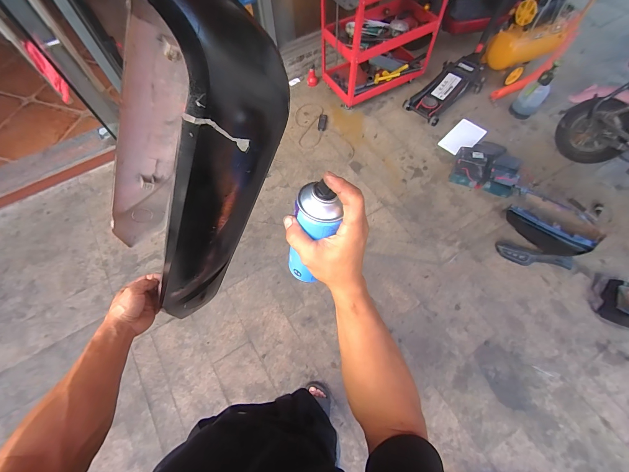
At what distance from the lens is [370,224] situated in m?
1.52

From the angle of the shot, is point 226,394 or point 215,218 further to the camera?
point 226,394

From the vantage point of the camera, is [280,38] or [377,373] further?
[280,38]

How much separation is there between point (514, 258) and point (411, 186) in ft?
2.01

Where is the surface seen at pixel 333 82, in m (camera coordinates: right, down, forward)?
(0.126, -1.021, 1.898)

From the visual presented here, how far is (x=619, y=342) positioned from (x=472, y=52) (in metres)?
1.75

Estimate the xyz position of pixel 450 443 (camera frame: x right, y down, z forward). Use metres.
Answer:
(0.540, 0.825, 1.134)

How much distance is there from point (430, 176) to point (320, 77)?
1022 mm

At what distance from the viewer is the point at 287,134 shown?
5.873ft

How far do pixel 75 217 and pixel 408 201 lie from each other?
73.10 inches

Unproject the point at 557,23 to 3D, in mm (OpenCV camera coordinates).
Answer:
(1362, -1193, 1599)

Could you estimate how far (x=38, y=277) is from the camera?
151.5 cm

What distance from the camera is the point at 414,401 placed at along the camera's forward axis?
0.35 m

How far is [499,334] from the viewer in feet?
4.11

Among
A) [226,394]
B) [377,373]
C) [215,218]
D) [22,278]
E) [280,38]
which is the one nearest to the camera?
[377,373]

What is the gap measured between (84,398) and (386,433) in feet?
1.25

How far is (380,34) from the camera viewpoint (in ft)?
5.32

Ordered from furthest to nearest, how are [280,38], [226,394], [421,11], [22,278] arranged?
[280,38], [421,11], [22,278], [226,394]

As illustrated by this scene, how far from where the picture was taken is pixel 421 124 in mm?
1756

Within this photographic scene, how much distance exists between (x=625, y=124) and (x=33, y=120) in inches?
126.99

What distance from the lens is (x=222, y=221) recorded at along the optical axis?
40.6cm

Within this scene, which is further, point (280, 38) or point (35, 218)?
point (280, 38)

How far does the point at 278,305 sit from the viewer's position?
1.39m
